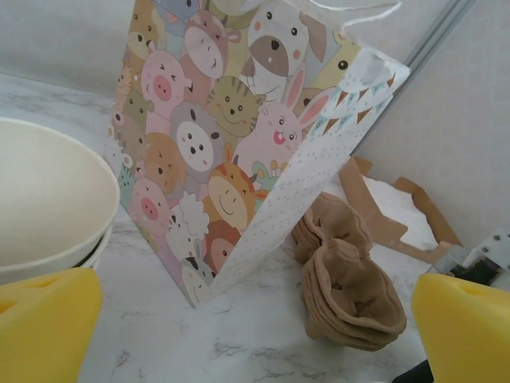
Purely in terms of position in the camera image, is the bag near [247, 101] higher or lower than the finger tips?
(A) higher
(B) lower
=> A
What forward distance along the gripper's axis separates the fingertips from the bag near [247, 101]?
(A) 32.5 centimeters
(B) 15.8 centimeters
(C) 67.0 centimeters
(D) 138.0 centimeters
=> B
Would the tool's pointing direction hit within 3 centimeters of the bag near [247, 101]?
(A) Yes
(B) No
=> A
